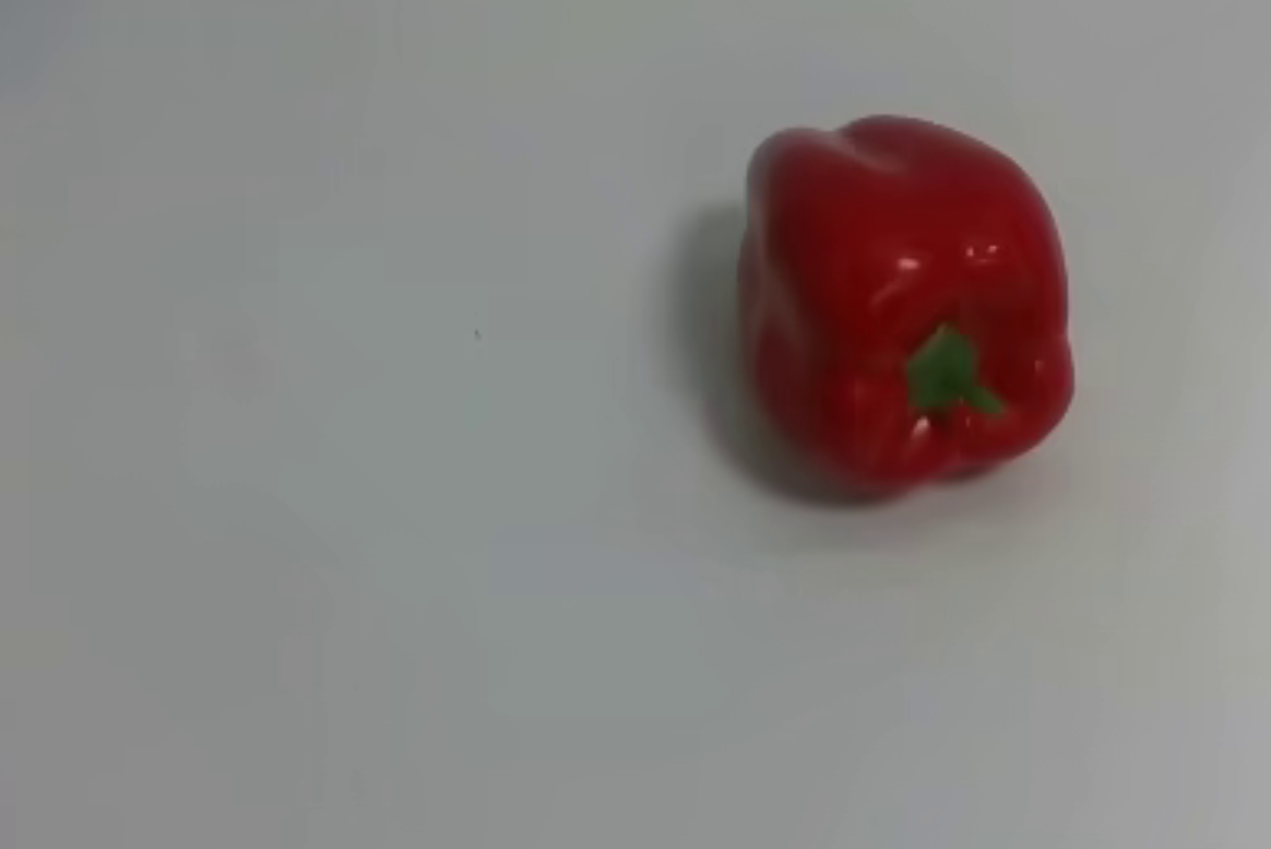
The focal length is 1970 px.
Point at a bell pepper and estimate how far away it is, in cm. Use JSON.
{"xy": [909, 349], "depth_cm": 42.5}
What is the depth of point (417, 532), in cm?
44.9
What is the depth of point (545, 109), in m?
0.536
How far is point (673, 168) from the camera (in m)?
0.521
